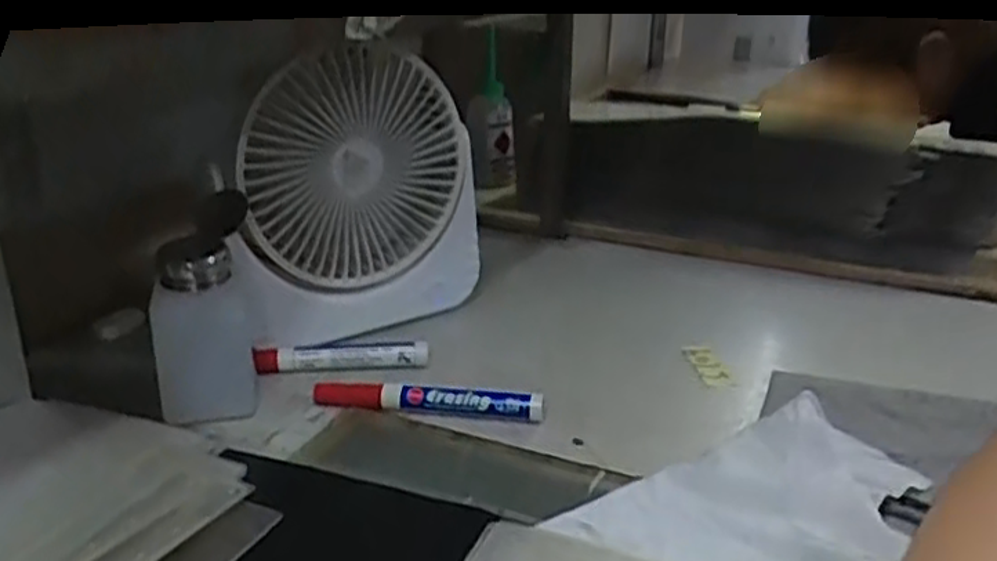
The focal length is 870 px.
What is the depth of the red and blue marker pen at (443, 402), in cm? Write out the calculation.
Edge pixels: (312, 391), (544, 408)
Real size parallel to the image plane ≈ 14.0 cm
Apparent size = √((544 − 312)² + (408 − 391)²) = 233 px
Distance from the camera = focal length × real size / apparent size = 870 × 14.0 / 233 = 52.3 cm
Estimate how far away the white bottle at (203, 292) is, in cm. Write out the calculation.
Edge pixels: (206, 197), (223, 420)
Real size parallel to the image plane ≈ 13.3 cm
Apparent size = √((223 − 206)² + (420 − 197)²) = 224 px
Distance from the camera = focal length × real size / apparent size = 870 × 13.3 / 224 = 51.7 cm
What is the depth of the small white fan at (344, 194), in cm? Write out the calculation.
Edge pixels: (350, 42), (350, 336)
Real size parallel to the image plane ≈ 19.9 cm
Apparent size = 336 − 42 = 294 px
Distance from the camera = focal length × real size / apparent size = 870 × 19.9 / 294 = 58.9 cm
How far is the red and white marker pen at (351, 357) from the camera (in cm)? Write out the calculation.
Edge pixels: (253, 360), (428, 354)
Real size parallel to the image plane ≈ 11.5 cm
Apparent size = √((428 − 253)² + (360 − 354)²) = 175 px
Distance from the camera = focal length × real size / apparent size = 870 × 11.5 / 175 = 57.2 cm
